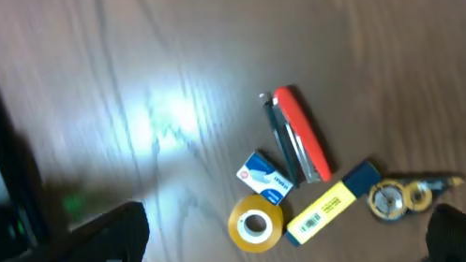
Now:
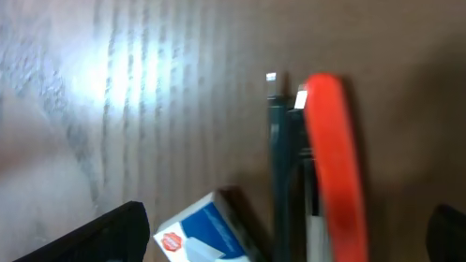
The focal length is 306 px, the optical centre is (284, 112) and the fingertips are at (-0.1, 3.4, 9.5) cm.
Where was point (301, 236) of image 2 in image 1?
[294, 156]
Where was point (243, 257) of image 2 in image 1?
[274, 172]
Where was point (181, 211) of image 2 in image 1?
[244, 161]
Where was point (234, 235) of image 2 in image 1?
[268, 163]
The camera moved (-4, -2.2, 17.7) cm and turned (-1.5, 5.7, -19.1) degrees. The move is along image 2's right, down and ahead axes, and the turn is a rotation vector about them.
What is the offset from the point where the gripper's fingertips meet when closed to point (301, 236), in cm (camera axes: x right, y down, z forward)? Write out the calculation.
In image 1: (294, 156)
Lens distortion: small
With the camera's turn undone = (294, 156) rotated by (1.5, -5.7, 19.1) degrees = (250, 144)
Disparity in y = 144 - 236 = -92 px
Pixels from centre = 144 - 112 = 32 px
Depth = (focal length × move down - pixels from centre × move ahead) / disparity = (306 × (-2.2) - 32 × 17.7) / (-92) = (-673.2 - 566.4) / (-92) = -1239.6 / (-92) = 13.5 cm
Right of the camera = (x - centre x) × depth / focal length = (301 - 284) × 13.5 / 306 = 0.8 cm
Down from the camera = (y - centre y) × depth / focal length = (236 - 112) × 13.5 / 306 = 5.5 cm
Offset = (right, down, depth) - fingertips = (0.8, 5.5, 13.5) - (-0.1, 3.4, 9.5) = (0.9, 2.1, 4.0) cm
If I closed now, would that point be between the fingertips? no
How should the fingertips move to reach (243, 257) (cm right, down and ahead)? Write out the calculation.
In image 1: (274, 172)
Lens distortion: small
With the camera's turn undone = (274, 172) rotated by (1.5, -5.7, 19.1) degrees = (226, 153)
Disparity in y = 153 - 257 = -104 px
Pixels from centre = 153 - 112 = 41 px
Depth = (focal length × move down - pixels from centre × move ahead) / disparity = (306 × (-2.2) - 41 × 17.7) / (-104) = (-673.2 - 725.7) / (-104) = -1398.9 / (-104) = 13.5 cm
Right of the camera = (x - centre x) × depth / focal length = (243 - 284) × 13.5 / 306 = -1.8 cm
Down from the camera = (y - centre y) × depth / focal length = (257 - 112) × 13.5 / 306 = 6.4 cm
Offset = (right, down, depth) - fingertips = (-1.8, 6.4, 13.5) - (-0.1, 3.4, 9.5) = (-1.7, 3.0, 4.0) cm
If I closed now, would that point be between the fingertips? no
